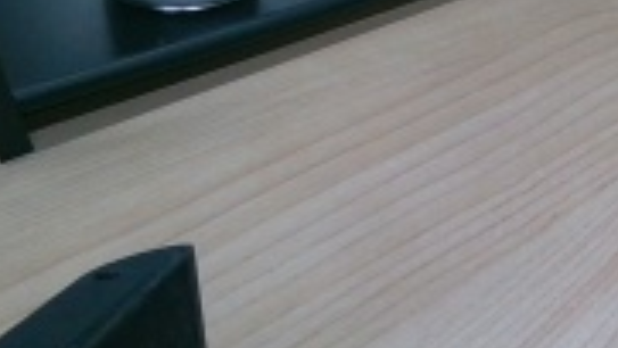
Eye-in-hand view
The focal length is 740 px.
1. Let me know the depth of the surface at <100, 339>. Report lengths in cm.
about 7.8 cm
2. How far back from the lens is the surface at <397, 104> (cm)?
about 28.3 cm
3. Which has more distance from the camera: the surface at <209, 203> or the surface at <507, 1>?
the surface at <507, 1>
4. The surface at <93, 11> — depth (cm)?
about 31.5 cm
